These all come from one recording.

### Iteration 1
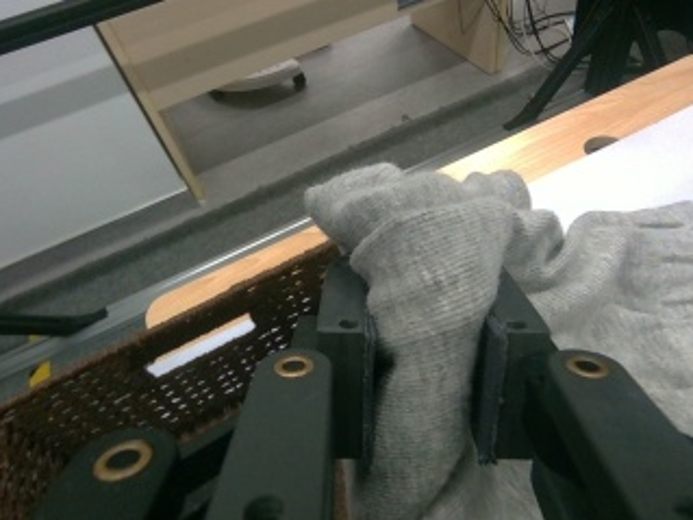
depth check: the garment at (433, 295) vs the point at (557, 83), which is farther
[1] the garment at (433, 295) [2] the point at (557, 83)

2

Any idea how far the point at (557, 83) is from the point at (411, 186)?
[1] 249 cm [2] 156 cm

2

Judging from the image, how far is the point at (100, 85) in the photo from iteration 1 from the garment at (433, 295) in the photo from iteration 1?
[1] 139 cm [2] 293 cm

1

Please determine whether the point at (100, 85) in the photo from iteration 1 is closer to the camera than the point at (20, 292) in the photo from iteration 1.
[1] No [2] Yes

2


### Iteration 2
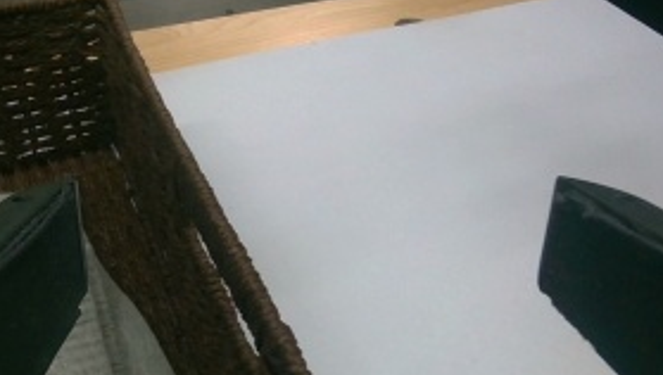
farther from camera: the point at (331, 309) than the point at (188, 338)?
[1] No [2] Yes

2

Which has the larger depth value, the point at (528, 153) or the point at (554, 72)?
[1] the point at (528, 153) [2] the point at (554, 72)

2

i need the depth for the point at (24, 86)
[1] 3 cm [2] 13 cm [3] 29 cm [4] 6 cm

3

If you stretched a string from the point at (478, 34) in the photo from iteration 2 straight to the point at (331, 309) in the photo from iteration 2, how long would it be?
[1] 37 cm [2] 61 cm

1

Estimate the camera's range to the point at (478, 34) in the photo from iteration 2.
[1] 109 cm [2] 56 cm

2

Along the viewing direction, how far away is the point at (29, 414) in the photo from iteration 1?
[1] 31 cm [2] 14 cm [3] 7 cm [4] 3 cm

1

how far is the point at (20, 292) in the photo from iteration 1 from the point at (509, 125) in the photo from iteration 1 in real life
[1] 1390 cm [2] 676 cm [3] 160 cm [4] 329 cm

3

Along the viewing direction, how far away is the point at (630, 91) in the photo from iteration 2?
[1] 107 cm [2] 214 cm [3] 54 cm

3

